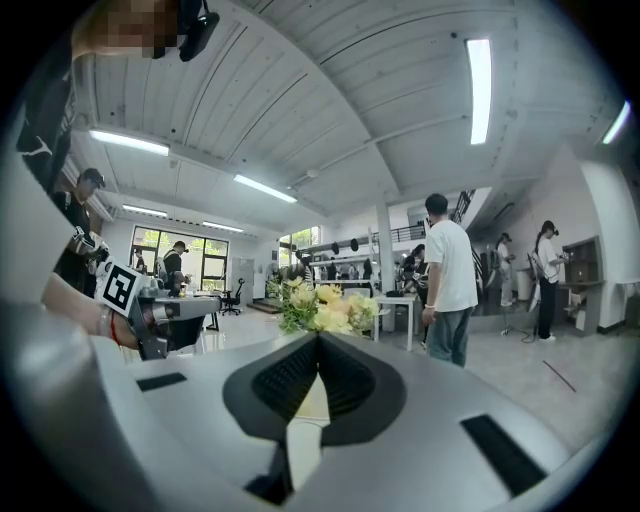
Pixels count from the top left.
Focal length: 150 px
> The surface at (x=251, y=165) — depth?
Around 2259 millimeters.
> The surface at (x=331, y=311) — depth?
Around 269 millimeters.
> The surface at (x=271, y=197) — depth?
Around 3301 millimeters.
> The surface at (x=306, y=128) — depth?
Around 1638 millimeters.
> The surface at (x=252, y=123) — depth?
Around 1466 millimeters.
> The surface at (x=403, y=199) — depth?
Around 2893 millimeters.
